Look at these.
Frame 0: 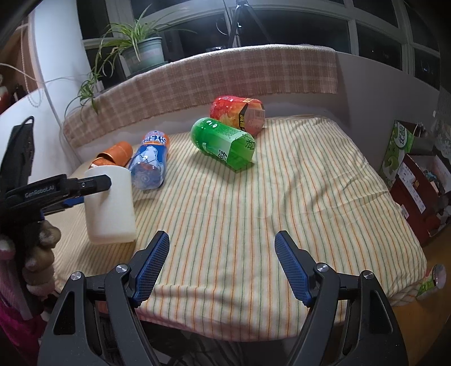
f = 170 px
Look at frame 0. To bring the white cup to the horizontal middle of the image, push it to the right.
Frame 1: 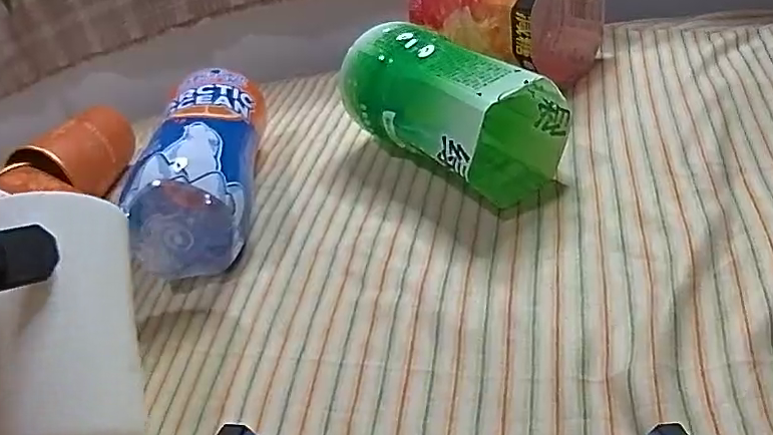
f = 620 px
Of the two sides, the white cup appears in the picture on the left.
